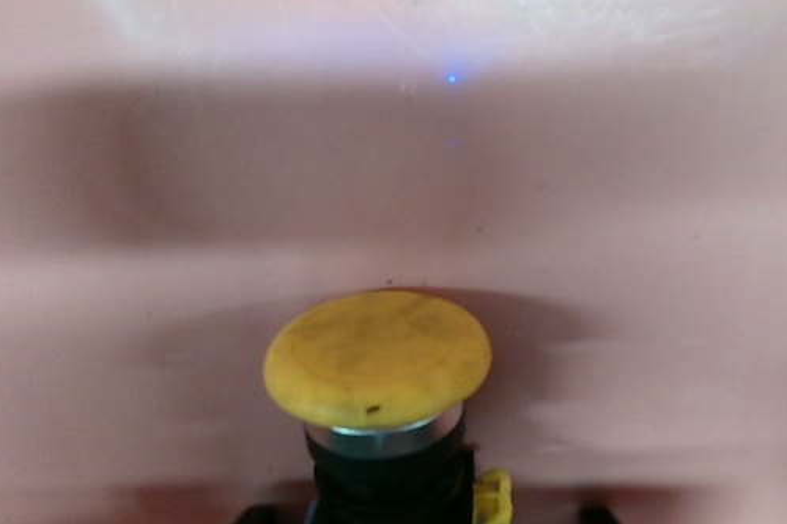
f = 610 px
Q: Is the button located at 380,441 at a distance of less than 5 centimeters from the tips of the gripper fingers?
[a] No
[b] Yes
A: a
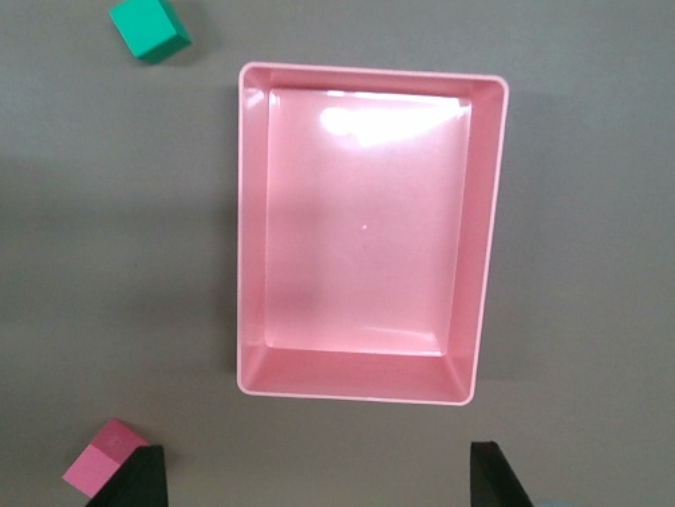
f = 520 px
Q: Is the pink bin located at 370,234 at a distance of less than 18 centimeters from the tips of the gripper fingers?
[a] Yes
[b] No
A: b
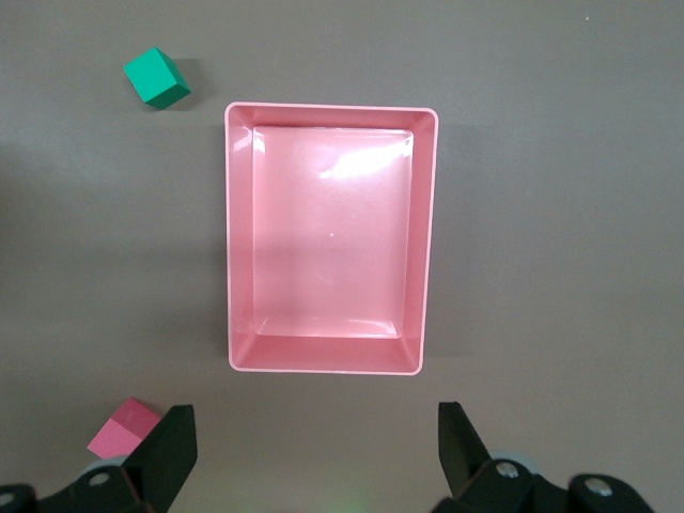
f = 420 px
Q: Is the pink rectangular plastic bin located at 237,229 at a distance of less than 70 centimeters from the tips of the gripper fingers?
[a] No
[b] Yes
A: b
